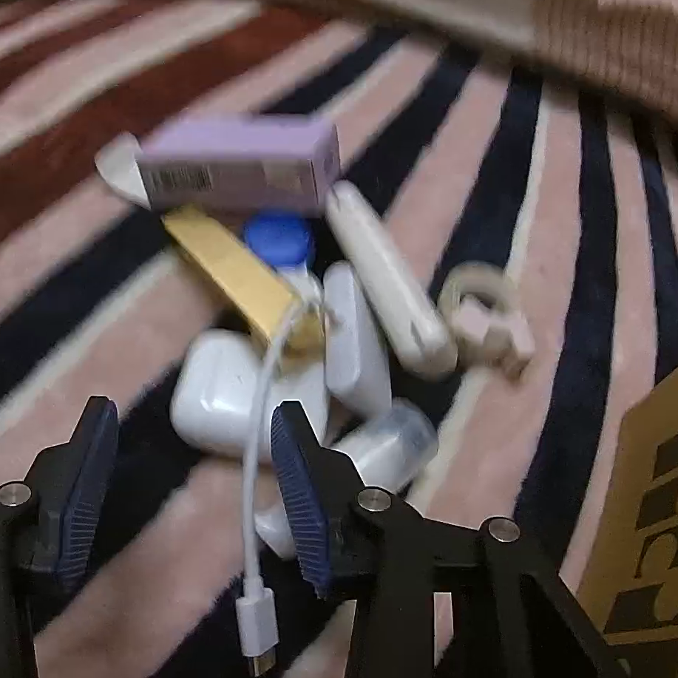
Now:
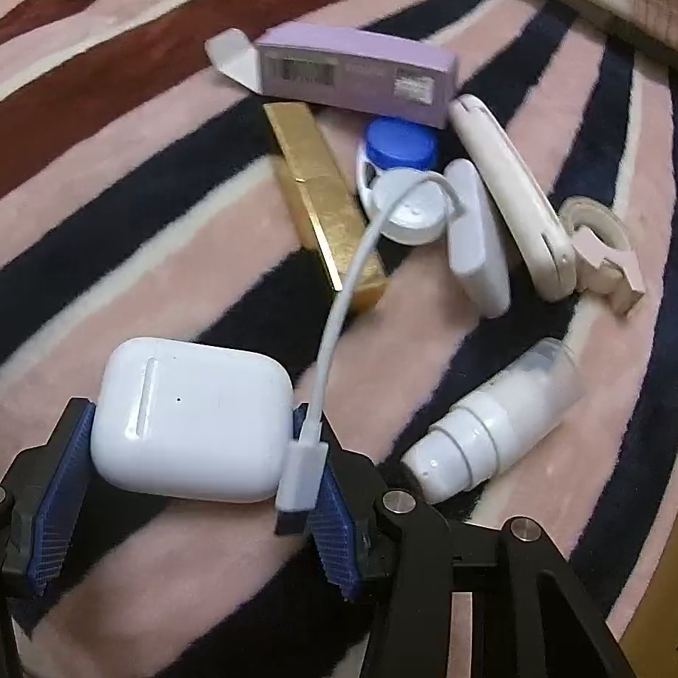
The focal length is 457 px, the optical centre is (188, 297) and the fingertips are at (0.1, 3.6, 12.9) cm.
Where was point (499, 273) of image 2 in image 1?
[377, 377]
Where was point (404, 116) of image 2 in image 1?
[283, 207]
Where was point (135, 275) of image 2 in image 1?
[38, 393]
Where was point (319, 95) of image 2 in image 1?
[199, 199]
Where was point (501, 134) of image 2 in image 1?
[374, 225]
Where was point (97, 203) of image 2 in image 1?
out of view
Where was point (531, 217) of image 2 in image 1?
[401, 313]
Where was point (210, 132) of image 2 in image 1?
[100, 251]
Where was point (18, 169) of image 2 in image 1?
out of view
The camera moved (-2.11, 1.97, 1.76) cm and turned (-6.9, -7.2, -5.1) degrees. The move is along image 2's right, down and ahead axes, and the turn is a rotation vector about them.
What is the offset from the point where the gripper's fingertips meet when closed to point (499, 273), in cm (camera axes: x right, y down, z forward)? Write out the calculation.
In image 1: (377, 377)
Lens distortion: too large to triangulate
Depth ≈ 11.8 cm
Right of the camera ≈ 9.7 cm
Down from the camera ≈ -0.7 cm
From the fingertips = (right, down, depth) - fingertips = (9.7, -0.7, 11.8) - (0.1, 3.6, 12.9) = (9.6, -4.3, -1.1) cm
If I closed now, would that point be between the fingertips? no
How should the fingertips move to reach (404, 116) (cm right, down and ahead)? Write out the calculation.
In image 1: (283, 207)
Lens distortion: too large to triangulate
Depth ≈ 16.0 cm
Right of the camera ≈ 8.8 cm
Down from the camera ≈ -7.3 cm
From the fingertips = (right, down, depth) - fingertips = (8.8, -7.3, 16.0) - (0.1, 3.6, 12.9) = (8.7, -10.9, 3.1) cm
If I closed now, would that point be between the fingertips? no
